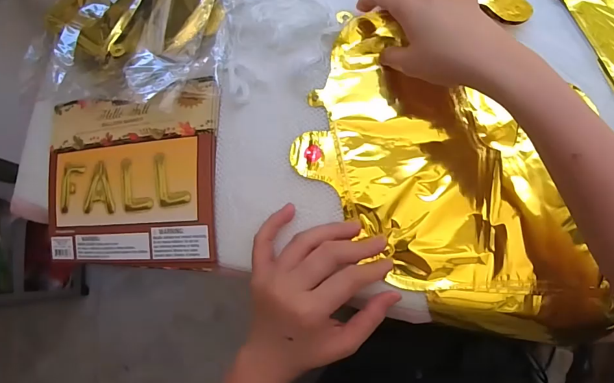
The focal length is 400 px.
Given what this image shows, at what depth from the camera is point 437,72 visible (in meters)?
0.256

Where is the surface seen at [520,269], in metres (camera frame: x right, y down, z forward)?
(0.183, 0.069, 0.308)

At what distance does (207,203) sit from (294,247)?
0.091 m

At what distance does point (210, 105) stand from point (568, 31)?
0.367 meters

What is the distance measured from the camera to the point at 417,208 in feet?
1.067

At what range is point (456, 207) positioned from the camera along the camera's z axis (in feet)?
1.068

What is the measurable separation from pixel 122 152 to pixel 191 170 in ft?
0.258

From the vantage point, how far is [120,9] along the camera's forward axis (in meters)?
0.336

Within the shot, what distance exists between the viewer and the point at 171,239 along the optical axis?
1.109 ft

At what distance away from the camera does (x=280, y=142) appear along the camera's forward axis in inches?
13.47

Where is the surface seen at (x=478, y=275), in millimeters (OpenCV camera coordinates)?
(144, 72, 311)

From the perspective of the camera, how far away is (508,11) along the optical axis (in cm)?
32.4

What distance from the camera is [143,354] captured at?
0.949 meters

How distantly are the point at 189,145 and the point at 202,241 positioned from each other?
8.5cm

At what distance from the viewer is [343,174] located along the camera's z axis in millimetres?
333

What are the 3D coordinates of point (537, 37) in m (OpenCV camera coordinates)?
(0.225, -0.159, 0.331)

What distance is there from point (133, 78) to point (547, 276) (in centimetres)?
40.3
